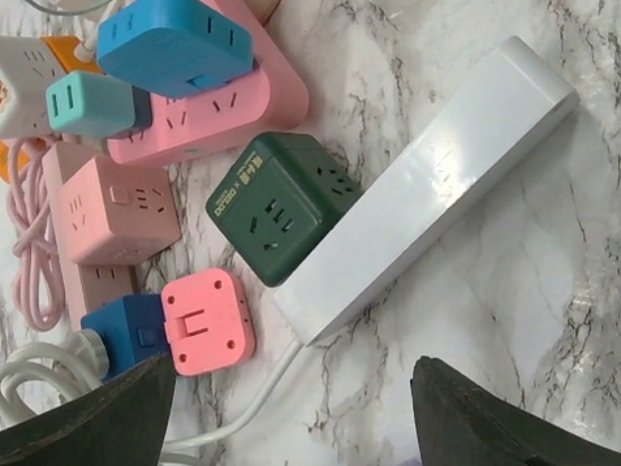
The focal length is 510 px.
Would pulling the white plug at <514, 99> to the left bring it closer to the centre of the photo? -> yes
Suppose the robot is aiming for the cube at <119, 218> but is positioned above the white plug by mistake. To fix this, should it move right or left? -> left
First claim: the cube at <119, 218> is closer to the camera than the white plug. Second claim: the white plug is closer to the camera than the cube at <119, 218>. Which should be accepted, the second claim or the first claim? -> the second claim
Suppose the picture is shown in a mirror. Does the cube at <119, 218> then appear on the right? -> yes
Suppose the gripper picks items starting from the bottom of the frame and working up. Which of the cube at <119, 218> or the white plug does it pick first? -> the cube
